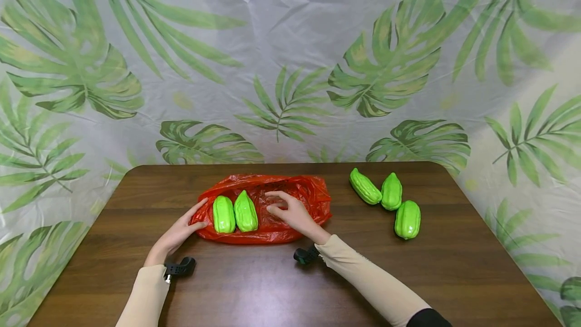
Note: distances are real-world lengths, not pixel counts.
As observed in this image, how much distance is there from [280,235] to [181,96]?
0.42 meters

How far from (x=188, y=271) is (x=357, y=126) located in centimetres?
55.1

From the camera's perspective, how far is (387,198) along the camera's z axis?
0.57 metres

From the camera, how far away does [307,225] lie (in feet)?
1.42

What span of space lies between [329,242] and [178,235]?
308 millimetres

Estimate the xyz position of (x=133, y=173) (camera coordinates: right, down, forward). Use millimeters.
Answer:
(-462, 29, 661)

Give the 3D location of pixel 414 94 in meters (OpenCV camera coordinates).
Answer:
(0.297, -0.182, 0.510)

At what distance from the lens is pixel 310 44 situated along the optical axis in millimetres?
401

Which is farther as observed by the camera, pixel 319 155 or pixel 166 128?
pixel 319 155

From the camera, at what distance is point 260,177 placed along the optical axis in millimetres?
593

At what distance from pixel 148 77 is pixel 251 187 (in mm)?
372

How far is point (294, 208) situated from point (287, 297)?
0.642 ft

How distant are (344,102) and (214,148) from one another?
377 millimetres

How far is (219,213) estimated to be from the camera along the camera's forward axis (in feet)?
1.71

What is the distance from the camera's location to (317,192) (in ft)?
1.77

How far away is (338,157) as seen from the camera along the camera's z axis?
683 millimetres

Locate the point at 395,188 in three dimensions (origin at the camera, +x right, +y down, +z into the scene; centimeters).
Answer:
(29.0, 6.9, 58.3)

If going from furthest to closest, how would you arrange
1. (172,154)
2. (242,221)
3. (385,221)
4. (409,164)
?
(409,164) → (172,154) → (385,221) → (242,221)

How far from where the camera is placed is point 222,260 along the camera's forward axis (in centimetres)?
49.2

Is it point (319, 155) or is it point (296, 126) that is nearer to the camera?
point (296, 126)

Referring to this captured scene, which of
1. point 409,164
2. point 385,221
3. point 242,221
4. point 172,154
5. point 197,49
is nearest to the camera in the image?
point 197,49

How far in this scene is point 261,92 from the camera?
0.48 metres
